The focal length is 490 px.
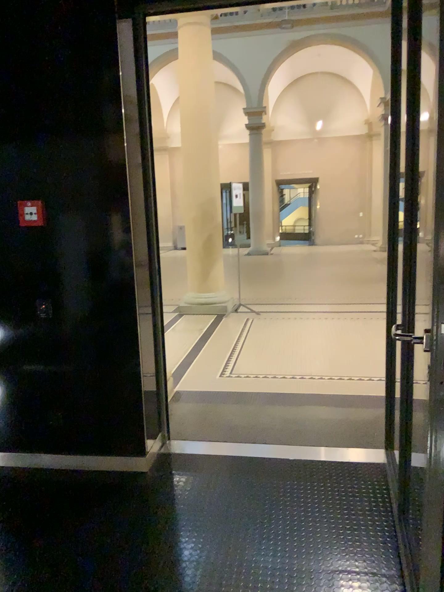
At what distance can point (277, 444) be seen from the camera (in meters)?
2.99

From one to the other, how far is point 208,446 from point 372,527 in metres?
1.09

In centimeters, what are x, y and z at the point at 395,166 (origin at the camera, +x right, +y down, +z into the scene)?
(69, -49, 194)

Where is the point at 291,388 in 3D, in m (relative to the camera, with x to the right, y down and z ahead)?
(0.56, 0.79, 3.91)

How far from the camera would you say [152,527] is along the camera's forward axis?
7.57 ft

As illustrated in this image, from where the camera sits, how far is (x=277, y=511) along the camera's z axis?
2.37 m

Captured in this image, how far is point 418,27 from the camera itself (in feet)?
5.54

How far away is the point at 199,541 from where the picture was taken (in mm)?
2207

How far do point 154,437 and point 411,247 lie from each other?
1.88 metres

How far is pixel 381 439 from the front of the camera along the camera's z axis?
3.00 metres

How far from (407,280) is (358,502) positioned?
1155 millimetres

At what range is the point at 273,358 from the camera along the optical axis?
15.2ft

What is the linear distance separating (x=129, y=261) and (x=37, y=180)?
25.7 inches

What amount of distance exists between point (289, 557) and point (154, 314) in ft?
4.66

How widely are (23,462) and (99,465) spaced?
0.45 m

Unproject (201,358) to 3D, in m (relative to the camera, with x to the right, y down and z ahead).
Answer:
(-0.19, 0.66, 4.72)

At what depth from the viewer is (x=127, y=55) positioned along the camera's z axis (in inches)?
96.2

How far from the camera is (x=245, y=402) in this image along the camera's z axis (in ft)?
12.1
